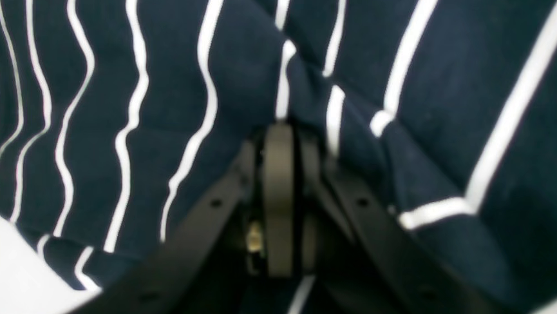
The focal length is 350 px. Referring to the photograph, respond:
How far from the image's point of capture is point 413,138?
100 millimetres

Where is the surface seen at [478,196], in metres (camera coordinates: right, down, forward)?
(0.053, 0.011, 0.092)

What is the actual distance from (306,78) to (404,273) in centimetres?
6.7

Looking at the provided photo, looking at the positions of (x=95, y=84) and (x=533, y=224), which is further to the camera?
(x=95, y=84)

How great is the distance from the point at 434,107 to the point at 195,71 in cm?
8.5

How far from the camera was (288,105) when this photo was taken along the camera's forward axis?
114 millimetres

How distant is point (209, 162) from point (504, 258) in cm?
10.0

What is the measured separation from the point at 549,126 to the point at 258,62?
0.084 m

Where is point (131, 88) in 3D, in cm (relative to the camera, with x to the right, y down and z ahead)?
(-6.2, -2.9, 15.2)

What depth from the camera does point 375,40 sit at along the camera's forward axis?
10.2cm

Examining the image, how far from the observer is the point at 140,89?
149mm

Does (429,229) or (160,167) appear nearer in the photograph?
(429,229)

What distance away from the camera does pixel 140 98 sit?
0.491 ft

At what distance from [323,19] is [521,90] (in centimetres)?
5.9

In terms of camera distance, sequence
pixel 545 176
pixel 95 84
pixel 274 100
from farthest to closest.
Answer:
pixel 95 84
pixel 274 100
pixel 545 176

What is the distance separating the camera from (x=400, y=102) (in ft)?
0.330

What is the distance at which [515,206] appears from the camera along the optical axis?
8.7 cm

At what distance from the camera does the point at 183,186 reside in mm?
140

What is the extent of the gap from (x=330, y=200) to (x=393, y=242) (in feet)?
0.068

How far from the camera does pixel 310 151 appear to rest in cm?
9.6

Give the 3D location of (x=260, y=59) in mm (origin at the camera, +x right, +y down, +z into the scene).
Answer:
(-6, -32, 118)

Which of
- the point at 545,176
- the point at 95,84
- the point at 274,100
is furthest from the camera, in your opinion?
the point at 95,84

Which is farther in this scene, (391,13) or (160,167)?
(160,167)
